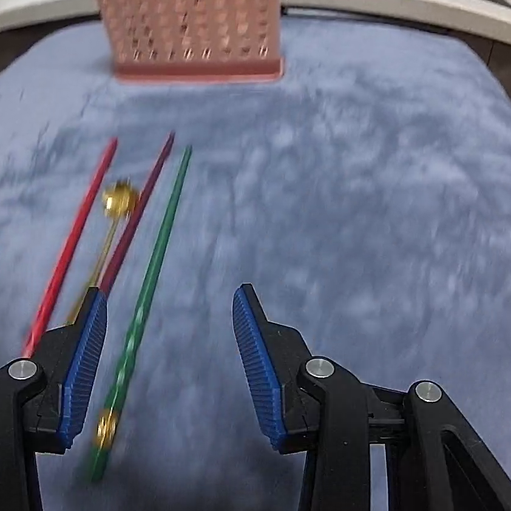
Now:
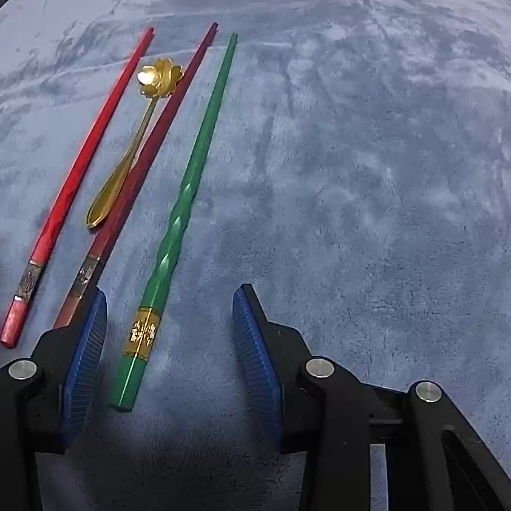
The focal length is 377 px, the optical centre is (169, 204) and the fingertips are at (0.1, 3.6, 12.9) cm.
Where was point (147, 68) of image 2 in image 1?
[109, 188]
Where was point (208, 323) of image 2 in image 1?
[156, 421]
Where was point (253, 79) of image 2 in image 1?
[202, 197]
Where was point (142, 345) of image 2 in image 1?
[106, 437]
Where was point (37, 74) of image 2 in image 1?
[15, 182]
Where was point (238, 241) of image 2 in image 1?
[180, 356]
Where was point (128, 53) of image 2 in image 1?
[95, 165]
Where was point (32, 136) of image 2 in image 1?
[13, 250]
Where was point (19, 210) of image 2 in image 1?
[6, 322]
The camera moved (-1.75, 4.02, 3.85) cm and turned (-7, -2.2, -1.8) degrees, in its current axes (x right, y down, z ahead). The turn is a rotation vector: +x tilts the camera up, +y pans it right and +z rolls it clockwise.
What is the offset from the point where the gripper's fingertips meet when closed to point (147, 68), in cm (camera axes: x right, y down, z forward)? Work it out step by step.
Same point in image 1: (109, 188)
Lens distortion: too large to triangulate
Depth by eye: about 21.8 cm
Right of the camera: about -1.3 cm
Down from the camera: about -8.3 cm
From the fingertips = (right, down, depth) - fingertips = (-1.3, -8.3, 21.8) - (0.1, 3.6, 12.9) = (-1.4, -11.9, 8.9) cm
Is that point where the fingertips would close? no
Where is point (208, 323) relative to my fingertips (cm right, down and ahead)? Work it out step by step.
Same point in image 1: (156, 421)
Lens distortion: too large to triangulate
Depth by eye: about 13.4 cm
Right of the camera: about 1.5 cm
Down from the camera: about 4.4 cm
From the fingertips = (right, down, depth) - fingertips = (1.5, 4.4, 13.4) - (0.1, 3.6, 12.9) = (1.4, 0.8, 0.5) cm
Is that point where the fingertips would close? yes
